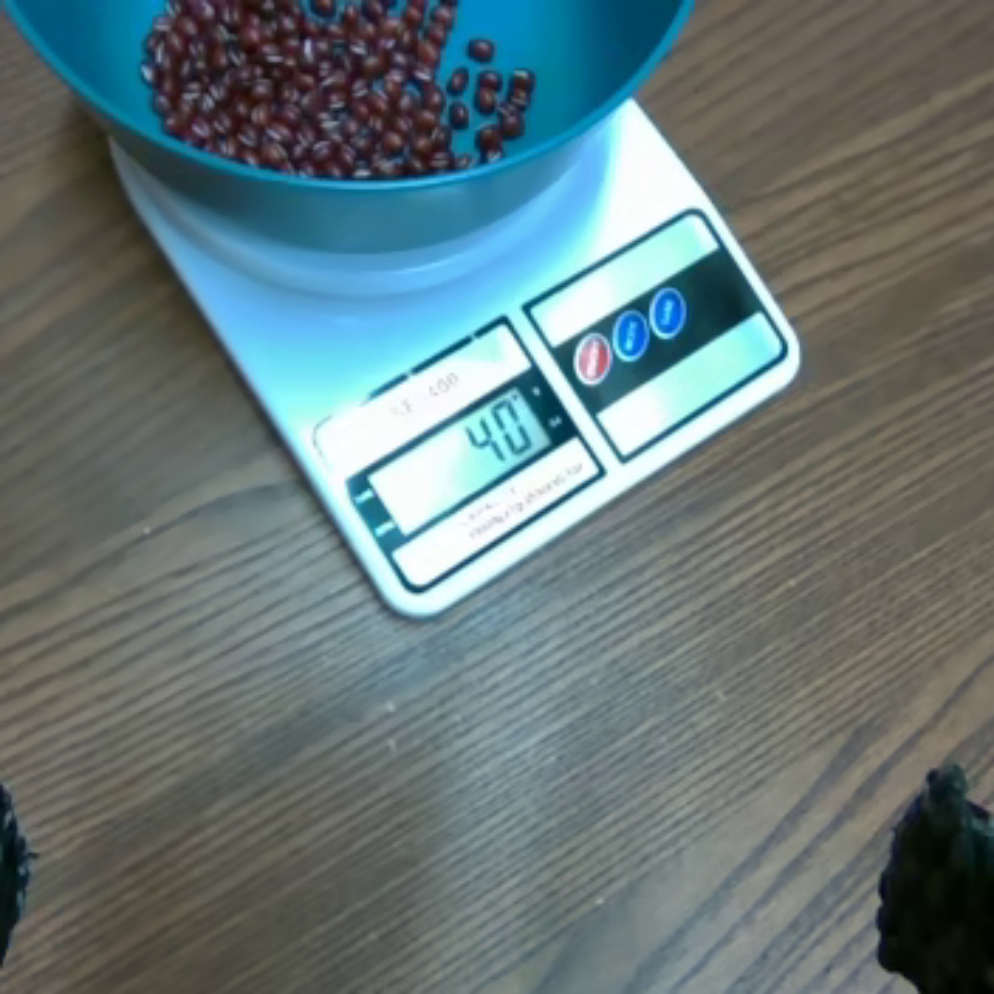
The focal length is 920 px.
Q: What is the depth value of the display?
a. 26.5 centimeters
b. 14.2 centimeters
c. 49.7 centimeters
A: a
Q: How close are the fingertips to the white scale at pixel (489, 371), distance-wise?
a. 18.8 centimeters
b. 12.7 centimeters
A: a
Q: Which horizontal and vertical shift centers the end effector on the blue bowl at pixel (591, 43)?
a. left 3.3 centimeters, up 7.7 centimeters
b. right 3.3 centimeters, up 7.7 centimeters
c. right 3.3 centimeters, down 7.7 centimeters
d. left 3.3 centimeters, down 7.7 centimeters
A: b
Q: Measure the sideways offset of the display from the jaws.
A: Right 0.5 centimeters
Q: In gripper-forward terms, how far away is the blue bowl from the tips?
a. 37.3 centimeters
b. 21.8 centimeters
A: b
